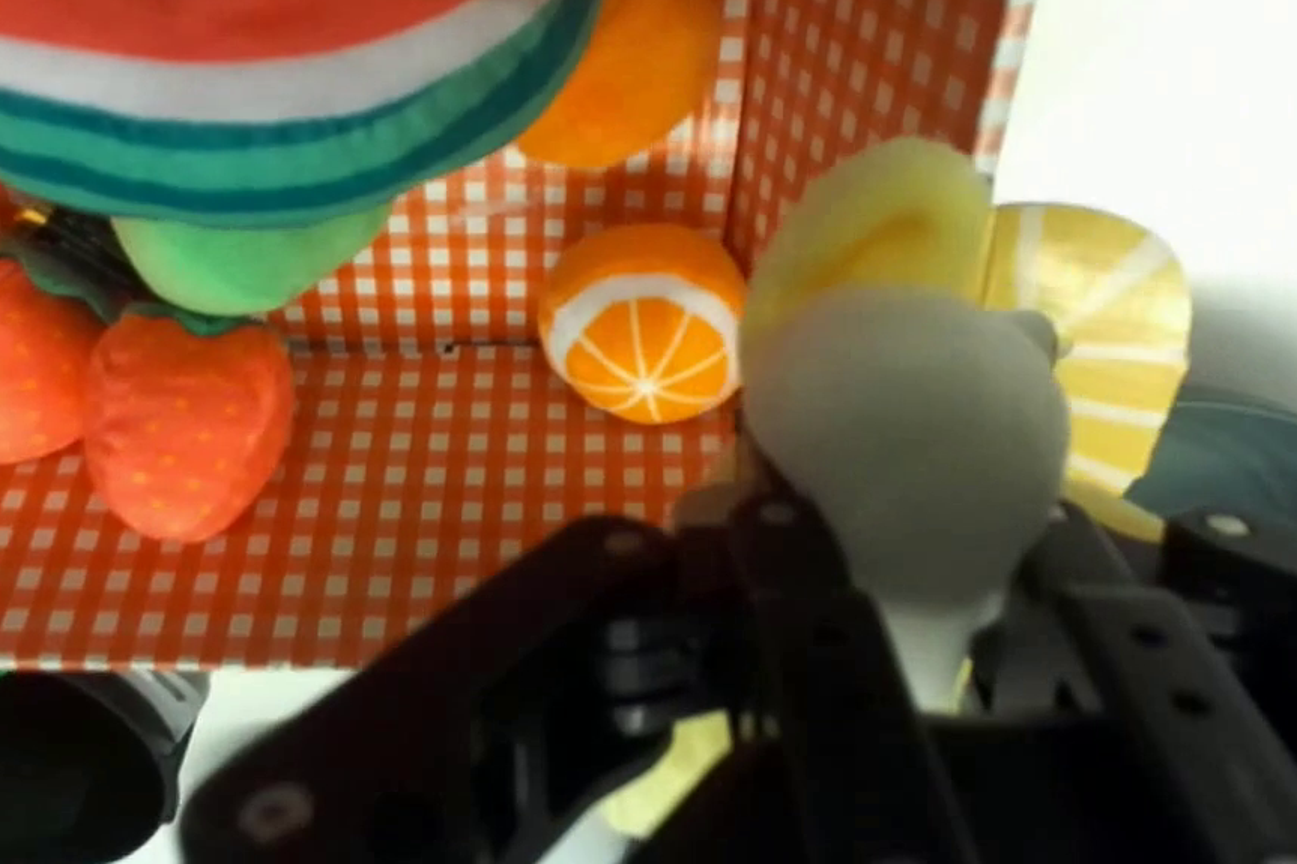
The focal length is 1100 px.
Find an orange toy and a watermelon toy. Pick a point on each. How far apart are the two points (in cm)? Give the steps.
Orange toy: pixel (643, 332), depth ≈ 27.3 cm
Watermelon toy: pixel (209, 83), depth ≈ 17.5 cm
Difference in the image plane ≈ 8.2 cm
Depth difference = 27.3 − 17.5 = 9.8 cm
Distance = √(difference in the image plane² + depth difference²) = √(8.2² + 9.8²) = 12.8 cm
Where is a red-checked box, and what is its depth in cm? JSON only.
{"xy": [496, 460], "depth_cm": 30.0}
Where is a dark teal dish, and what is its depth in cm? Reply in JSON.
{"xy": [1284, 489], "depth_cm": 37.4}
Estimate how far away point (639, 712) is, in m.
0.122
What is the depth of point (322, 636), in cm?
26.6
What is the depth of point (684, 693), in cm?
12.3
